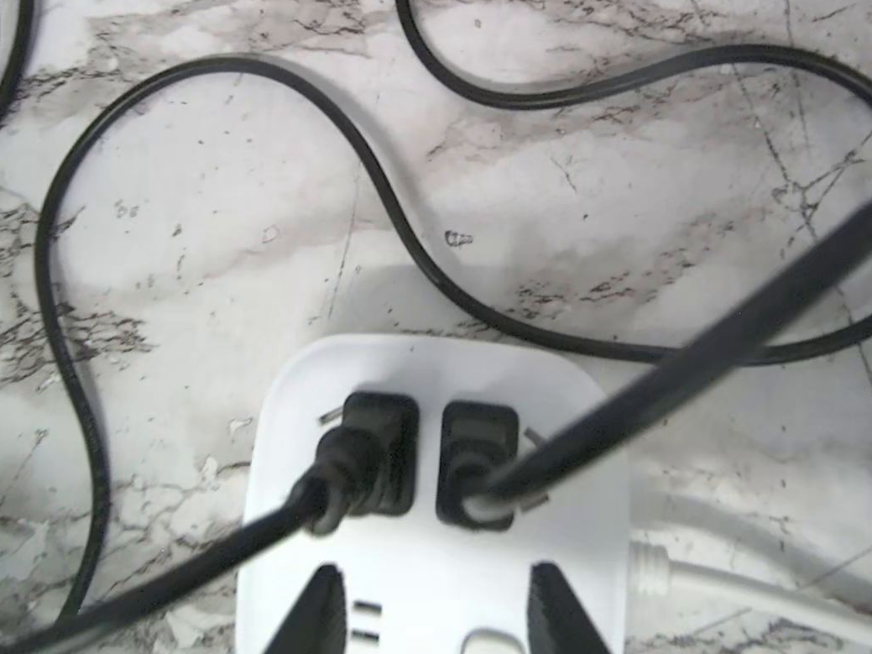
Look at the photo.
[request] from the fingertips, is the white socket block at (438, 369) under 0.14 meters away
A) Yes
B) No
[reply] A
